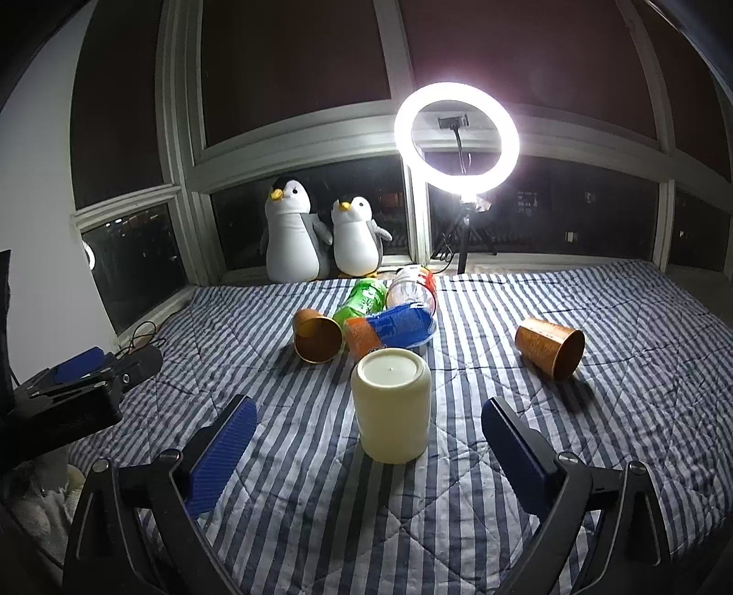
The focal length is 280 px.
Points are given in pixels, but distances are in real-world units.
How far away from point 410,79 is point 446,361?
66.1 centimetres

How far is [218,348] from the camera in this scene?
486 millimetres

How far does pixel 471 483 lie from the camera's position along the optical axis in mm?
218

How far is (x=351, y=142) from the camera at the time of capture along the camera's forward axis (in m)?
0.615

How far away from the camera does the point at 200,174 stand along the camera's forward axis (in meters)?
0.703

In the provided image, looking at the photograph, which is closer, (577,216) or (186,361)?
(186,361)

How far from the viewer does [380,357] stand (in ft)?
0.858

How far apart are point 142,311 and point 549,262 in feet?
4.007

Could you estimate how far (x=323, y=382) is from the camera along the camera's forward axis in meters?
0.377

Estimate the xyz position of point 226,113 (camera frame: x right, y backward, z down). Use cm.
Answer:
(-43.2, -61.9, -62.2)

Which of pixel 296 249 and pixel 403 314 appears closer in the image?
pixel 403 314

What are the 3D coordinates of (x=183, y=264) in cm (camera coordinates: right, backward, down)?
(-64.5, -83.1, -18.1)

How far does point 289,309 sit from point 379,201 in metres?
0.389

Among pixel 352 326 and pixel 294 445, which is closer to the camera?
pixel 294 445

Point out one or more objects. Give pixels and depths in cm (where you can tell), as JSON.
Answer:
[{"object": "blue-and-orange bottle", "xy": [394, 332], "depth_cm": 38.6}, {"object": "striped bed cover", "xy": [618, 425]}, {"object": "green bottle", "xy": [362, 297], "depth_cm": 46.5}, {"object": "ring light", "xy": [457, 137]}, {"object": "clear bottle", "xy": [412, 286]}, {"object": "cream cup", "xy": [391, 405], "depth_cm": 22.2}]

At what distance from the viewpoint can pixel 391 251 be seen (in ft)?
2.638

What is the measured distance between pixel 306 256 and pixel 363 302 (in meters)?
0.316

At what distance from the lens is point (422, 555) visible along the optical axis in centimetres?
16.4
